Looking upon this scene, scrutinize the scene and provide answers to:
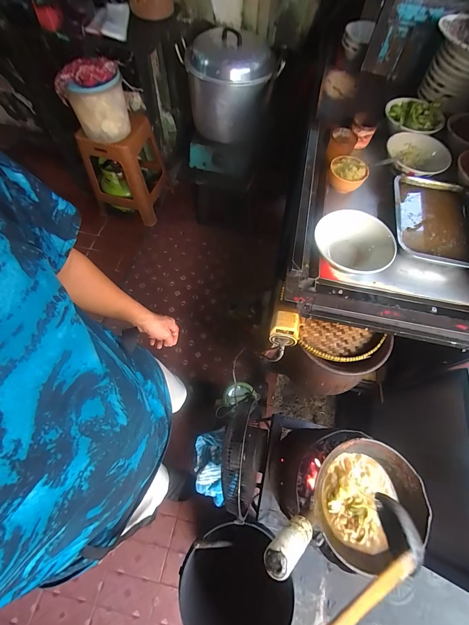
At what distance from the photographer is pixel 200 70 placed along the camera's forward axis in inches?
42.08

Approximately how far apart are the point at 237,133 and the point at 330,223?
89.0 cm

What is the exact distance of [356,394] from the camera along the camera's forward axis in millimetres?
1262

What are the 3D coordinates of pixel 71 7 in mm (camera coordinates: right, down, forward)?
(-557, -1040, 945)

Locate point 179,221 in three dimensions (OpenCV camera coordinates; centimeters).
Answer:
(-34.2, -56.3, 171.4)

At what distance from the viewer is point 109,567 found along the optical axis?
1011 mm

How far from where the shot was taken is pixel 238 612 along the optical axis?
2.675 ft

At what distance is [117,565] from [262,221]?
5.890 feet

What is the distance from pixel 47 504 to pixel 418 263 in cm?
71.4

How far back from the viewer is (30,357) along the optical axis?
0.202m

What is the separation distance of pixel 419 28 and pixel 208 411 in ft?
4.562

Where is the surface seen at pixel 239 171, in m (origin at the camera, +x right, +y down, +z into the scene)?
(0.023, -0.651, 1.283)

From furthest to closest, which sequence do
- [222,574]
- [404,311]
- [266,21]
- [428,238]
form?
[266,21] → [222,574] → [428,238] → [404,311]

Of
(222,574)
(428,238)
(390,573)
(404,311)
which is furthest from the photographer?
(222,574)

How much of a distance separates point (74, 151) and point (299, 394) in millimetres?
1725

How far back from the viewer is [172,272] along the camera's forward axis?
60.84 inches

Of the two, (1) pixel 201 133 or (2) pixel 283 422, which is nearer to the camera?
(2) pixel 283 422

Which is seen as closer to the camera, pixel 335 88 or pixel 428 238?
pixel 428 238

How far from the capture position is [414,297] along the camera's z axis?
56.6 centimetres

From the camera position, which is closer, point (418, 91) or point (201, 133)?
point (418, 91)

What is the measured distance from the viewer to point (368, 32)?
874mm

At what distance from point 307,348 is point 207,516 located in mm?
817

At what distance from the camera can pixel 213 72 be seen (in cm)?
104.2
